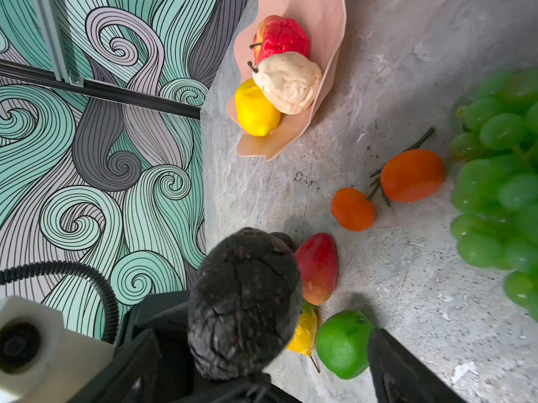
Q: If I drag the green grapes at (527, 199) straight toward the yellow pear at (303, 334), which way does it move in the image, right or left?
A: Left.
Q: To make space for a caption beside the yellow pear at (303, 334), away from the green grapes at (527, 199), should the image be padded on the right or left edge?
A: Left.
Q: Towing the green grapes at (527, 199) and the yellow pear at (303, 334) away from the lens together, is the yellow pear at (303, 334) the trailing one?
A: No.
